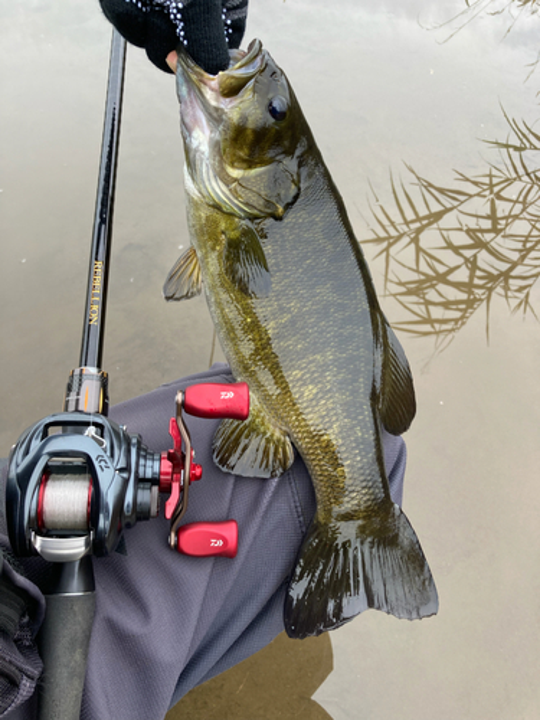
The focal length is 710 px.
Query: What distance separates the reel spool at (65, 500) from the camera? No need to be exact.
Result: 324 millimetres
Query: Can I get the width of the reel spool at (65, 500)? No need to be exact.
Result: 25 millimetres
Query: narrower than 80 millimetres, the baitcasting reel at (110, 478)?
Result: no
